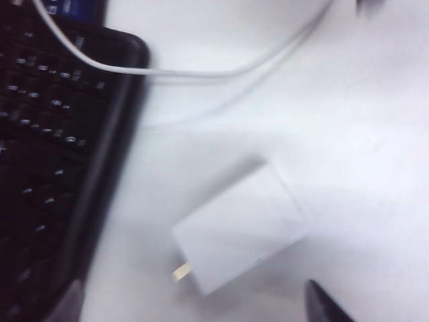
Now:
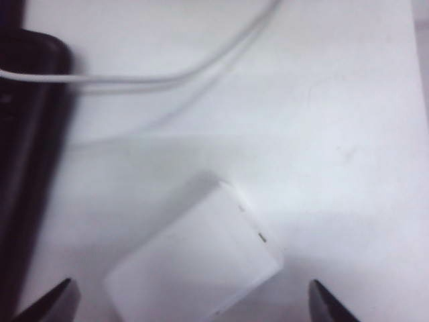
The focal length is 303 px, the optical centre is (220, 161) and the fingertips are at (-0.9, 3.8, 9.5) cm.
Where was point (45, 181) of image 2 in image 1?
[122, 155]
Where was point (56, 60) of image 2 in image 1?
[138, 55]
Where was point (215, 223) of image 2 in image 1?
[262, 191]
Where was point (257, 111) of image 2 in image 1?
[299, 105]
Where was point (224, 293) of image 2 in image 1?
[266, 246]
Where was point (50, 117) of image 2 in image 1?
[131, 102]
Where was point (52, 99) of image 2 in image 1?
[134, 87]
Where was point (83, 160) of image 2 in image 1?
[151, 139]
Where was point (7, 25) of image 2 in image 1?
[93, 23]
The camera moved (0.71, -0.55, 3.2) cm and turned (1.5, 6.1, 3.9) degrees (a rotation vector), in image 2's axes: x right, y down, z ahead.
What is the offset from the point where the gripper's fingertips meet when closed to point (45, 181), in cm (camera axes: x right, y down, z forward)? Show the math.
Match in image 1: (122, 155)
Lens distortion: small
With the camera's turn undone = (122, 155) rotated by (-1.5, -6.1, -3.9) degrees = (85, 171)
Disparity in x = 85 - 45 = 40 px
Pixels from centre = 85 - 220 = -135 px
Depth = (focal length * move right - pixels from centre * move ahead) / disparity = (303 * 0.71 - (-135) * 3.2) / 40 = (215.13 - (-432)) / 40 = 647.13 / 40 = 16.2 cm
Right of the camera ≈ -9.2 cm
Down from the camera ≈ 1.0 cm
From the fingertips = (right, down, depth) - fingertips = (-9.2, 1.0, 16.2) - (-0.9, 3.8, 9.5) = (-8.3, -2.8, 6.7) cm
Between the fingers? no
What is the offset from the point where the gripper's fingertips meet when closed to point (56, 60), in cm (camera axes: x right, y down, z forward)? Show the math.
Match in image 1: (138, 55)
Lens distortion: small
With the camera's turn undone = (138, 55) rotated by (-1.5, -6.1, -3.9) degrees = (96, 67)
Disparity in x = 96 - 56 = 40 px
Pixels from centre = 96 - 220 = -124 px
Depth = (focal length * move right - pixels from centre * move ahead) / disparity = (303 * 0.71 - (-124) * 3.2) / 40 = (215.13 - (-396.8)) / 40 = 611.93 / 40 = 15.3 cm
Right of the camera = (x - centre x) * depth / focal length = (56 - 220) * 15.3 / 303 = -8.3 cm
Down from the camera = (y - centre y) * depth / focal length = (60 - 161) * 15.3 / 303 = -5.1 cm
From the fingertips = (right, down, depth) - fingertips = (-8.3, -5.1, 15.3) - (-0.9, 3.8, 9.5) = (-7.4, -8.9, 5.8) cm
Between the fingers? no
